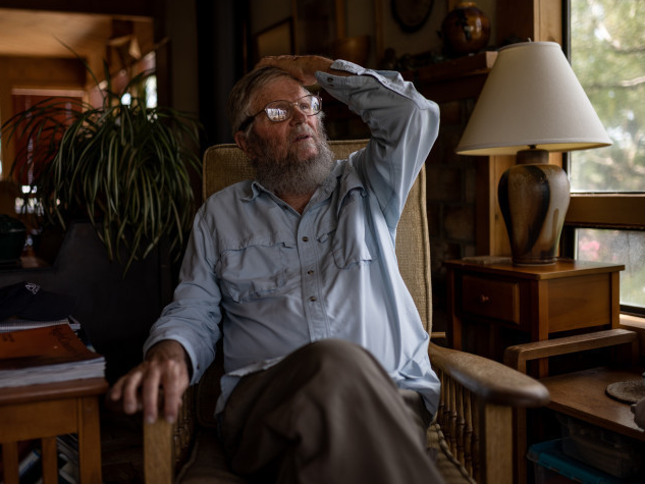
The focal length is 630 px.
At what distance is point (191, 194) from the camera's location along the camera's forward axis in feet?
7.67

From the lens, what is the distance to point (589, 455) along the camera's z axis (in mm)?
1561

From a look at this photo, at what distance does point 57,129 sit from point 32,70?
744 centimetres

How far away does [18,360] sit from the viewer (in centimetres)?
113

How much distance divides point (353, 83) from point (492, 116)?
1.66 ft

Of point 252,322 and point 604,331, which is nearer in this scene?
point 252,322

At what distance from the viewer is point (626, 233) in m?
2.06

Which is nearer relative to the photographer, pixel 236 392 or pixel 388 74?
pixel 236 392

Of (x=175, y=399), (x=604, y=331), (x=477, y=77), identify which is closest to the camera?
(x=175, y=399)

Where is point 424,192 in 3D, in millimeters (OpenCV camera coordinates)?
(278, -136, 1727)

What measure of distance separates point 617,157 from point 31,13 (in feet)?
20.1

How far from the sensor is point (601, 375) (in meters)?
1.82

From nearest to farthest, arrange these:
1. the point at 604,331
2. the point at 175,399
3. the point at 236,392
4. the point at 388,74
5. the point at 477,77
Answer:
1. the point at 175,399
2. the point at 236,392
3. the point at 388,74
4. the point at 604,331
5. the point at 477,77

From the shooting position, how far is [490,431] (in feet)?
3.71

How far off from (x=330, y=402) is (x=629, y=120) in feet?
4.88

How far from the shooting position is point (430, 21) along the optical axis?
2587 millimetres

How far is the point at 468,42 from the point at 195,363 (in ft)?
4.83

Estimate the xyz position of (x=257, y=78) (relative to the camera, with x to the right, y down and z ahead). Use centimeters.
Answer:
(-18, -45, 175)

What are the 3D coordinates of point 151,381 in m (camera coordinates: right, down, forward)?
(-0.30, 0.24, 1.09)

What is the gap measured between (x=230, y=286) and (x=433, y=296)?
49.3 inches

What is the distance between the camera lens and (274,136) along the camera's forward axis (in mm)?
1739

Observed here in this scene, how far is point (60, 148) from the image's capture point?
2194 mm

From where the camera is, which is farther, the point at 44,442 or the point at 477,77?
the point at 477,77
